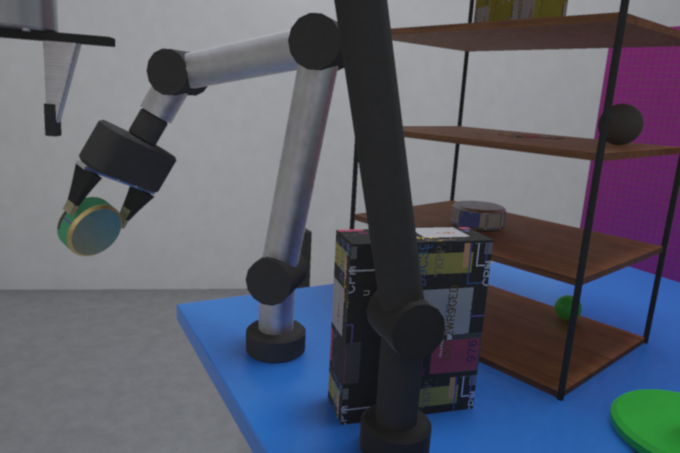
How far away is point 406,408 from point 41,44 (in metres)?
3.297

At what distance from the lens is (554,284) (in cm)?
112.0

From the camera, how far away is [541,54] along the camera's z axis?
11.456 ft

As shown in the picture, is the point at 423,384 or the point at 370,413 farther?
the point at 423,384

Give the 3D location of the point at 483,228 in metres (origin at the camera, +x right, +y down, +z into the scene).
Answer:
(0.224, 0.004, 0.852)

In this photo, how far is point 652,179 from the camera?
1.208 metres

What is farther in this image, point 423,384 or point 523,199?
point 523,199

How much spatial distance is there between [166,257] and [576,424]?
10.314ft

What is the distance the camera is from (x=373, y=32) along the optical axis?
434 millimetres

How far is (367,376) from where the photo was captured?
60.0 centimetres

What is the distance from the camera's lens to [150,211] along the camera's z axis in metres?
3.374

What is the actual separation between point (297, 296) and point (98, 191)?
272.5cm

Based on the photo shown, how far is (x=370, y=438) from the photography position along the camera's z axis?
1.772ft

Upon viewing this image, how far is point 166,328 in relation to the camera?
2937mm

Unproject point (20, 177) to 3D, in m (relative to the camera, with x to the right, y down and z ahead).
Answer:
(-1.888, -0.291, 3.216)

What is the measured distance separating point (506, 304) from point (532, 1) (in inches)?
19.71

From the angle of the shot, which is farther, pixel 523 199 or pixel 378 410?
pixel 523 199

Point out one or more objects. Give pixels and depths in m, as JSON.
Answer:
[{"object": "ball", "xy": [623, 124], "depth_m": 0.729}]
